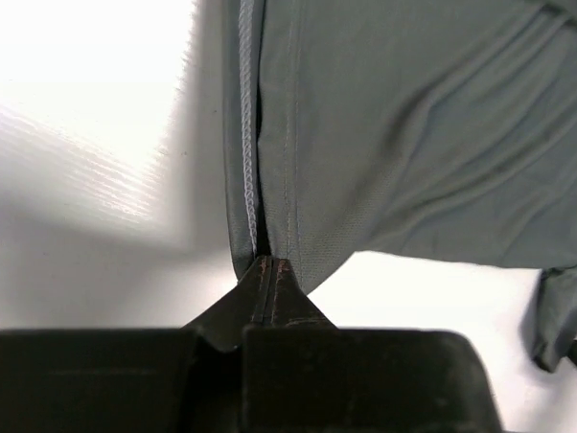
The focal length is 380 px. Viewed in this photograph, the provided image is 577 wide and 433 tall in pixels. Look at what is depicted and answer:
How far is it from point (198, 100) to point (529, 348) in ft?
1.47

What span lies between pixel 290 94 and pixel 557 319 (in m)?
0.39

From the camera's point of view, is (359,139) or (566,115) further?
(566,115)

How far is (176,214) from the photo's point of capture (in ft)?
0.64

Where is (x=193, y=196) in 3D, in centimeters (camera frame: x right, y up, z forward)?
(-4.9, 1.0, 19.5)

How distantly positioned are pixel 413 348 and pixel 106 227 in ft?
0.58

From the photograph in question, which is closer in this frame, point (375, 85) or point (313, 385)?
point (313, 385)

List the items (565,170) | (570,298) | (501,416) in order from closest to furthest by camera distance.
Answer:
(565,170) → (570,298) → (501,416)

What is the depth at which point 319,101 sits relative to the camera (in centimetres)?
21.2

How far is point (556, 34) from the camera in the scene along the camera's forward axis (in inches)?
11.02

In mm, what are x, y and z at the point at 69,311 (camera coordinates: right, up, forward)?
(-109, -47, 184)

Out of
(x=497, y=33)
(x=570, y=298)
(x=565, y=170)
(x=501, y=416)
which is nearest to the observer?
(x=497, y=33)

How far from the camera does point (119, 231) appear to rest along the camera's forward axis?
0.18 meters

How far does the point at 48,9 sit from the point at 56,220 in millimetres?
87

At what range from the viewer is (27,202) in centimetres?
16.2

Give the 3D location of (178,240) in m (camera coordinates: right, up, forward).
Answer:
(-0.058, -0.013, 0.198)

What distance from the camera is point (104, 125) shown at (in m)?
0.17

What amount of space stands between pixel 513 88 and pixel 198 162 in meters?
0.24

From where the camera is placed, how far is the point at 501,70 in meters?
0.27

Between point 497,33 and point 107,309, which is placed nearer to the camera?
point 107,309

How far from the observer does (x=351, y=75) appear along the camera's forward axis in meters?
0.22

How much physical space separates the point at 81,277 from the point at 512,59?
0.31 metres

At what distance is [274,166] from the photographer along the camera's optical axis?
18.3cm
